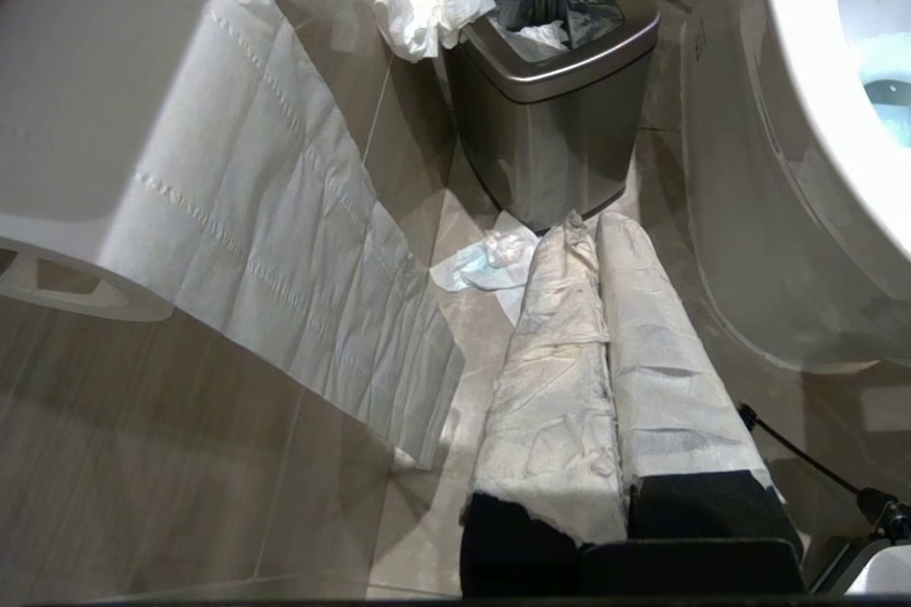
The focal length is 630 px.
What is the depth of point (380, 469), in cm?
68.3
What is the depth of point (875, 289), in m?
0.382
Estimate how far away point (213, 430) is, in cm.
35.9
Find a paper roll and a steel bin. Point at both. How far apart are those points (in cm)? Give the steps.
Paper roll: pixel (61, 109), depth ~ 14.9 cm
Steel bin: pixel (552, 100), depth ~ 58.8 cm
Gap in the image plane ~ 17.6 cm
Depth gap = 58.8 - 14.9 = 43.9 cm
Distance = sqrt(gap in the image plane**2 + depth gap**2) = sqrt(17.6**2 + 43.9**2) = 47.3 cm
